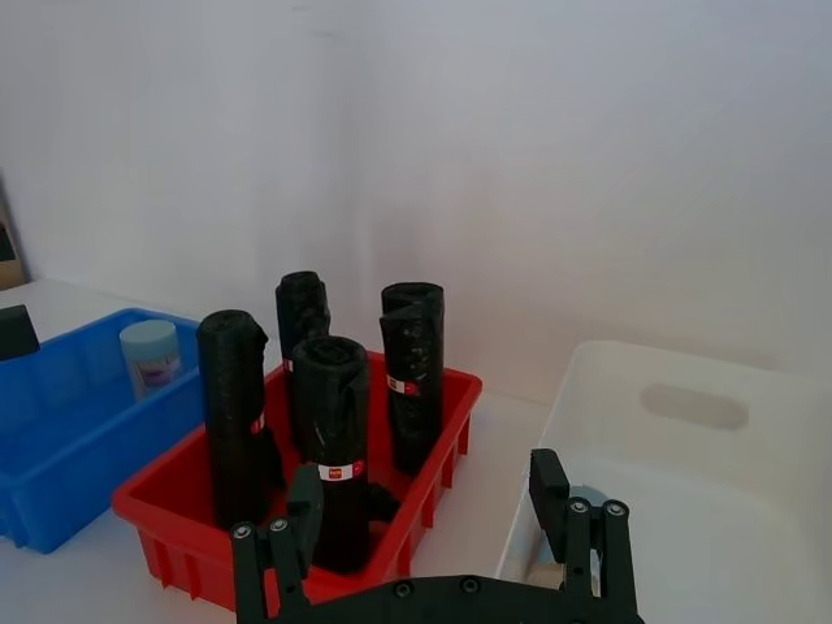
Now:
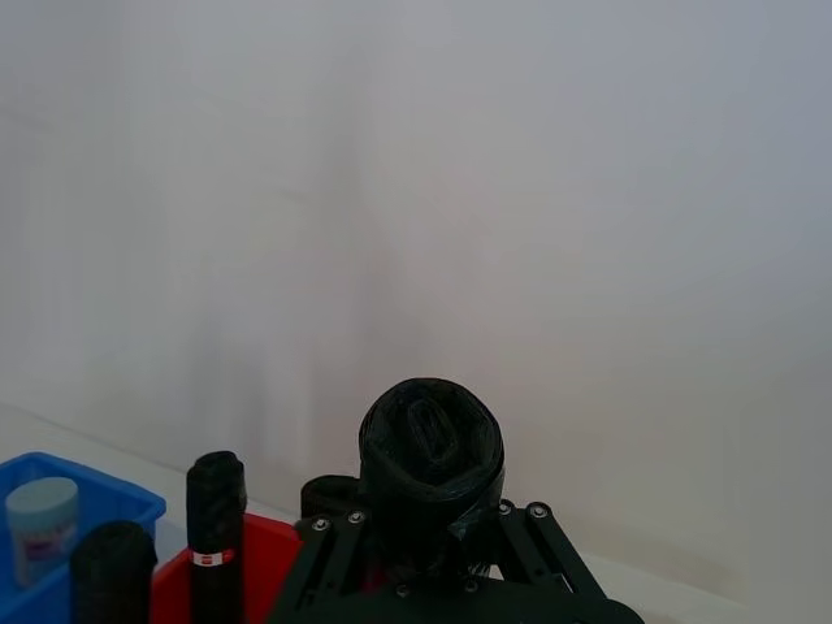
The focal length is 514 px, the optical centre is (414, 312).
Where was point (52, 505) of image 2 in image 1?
[158, 337]
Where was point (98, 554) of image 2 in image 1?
[219, 328]
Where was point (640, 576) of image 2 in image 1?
[697, 364]
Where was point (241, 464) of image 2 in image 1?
[321, 283]
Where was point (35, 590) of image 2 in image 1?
[161, 393]
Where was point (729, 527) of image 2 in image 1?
[785, 320]
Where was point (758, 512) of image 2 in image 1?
[814, 302]
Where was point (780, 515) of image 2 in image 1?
out of view
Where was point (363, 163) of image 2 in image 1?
out of view
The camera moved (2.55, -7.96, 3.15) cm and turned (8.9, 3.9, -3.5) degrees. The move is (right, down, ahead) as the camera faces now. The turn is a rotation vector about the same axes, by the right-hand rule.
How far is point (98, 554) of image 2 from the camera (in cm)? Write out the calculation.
In image 1: (219, 328)
Lens distortion: small
Without the rotation = (219, 328) rotated by (-8.9, -3.9, 3.5) degrees = (171, 397)
Shift in y = 397 − 554 = -157 px
Pixels from centre = 397 − 312 = 85 px
Depth = (focal length × move down − pixels from centre × move ahead) ÷ shift = (514 × (-7.96) − 85 × 3.15) ÷ (-157) = (-4091.44 − 267.75) ÷ (-157) = -4359.19 ÷ (-157) = 27.8 cm
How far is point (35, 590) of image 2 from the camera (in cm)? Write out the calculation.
In image 1: (161, 393)
Lens distortion: small
Without the rotation = (161, 393) rotated by (-8.9, -3.9, 3.5) degrees = (98, 464)
Shift in y = 464 − 590 = -126 px
Pixels from centre = 464 − 312 = 152 px
Depth = (focal length × move down − pixels from centre × move ahead) ÷ shift = (514 × (-7.96) − 152 × 3.15) ÷ (-126) = (-4091.44 − 478.8) ÷ (-126) = -4570.24 ÷ (-126) = 36.3 cm
